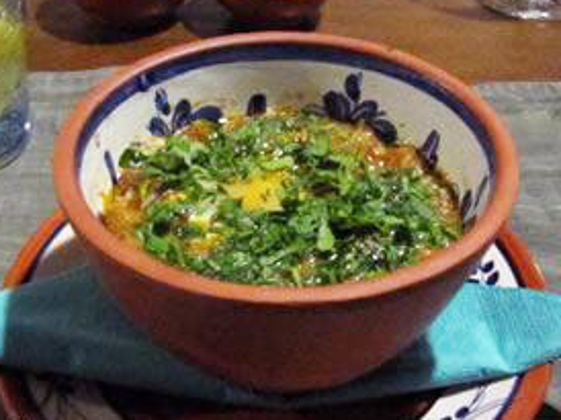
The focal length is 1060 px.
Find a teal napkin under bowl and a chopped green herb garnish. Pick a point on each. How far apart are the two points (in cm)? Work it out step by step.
Teal napkin under bowl: pixel (127, 359), depth ~ 31.0 cm
Chopped green herb garnish: pixel (281, 201), depth ~ 33.6 cm
Gap across the image ~ 6.4 cm
Depth gap = 33.6 - 31.0 = 2.6 cm
Total distance = sqrt(gap across the image**2 + depth gap**2) = sqrt(6.4**2 + 2.6**2) = 6.9 cm
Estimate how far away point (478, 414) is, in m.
0.307
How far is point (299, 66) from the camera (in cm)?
36.3
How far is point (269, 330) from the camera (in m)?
0.272
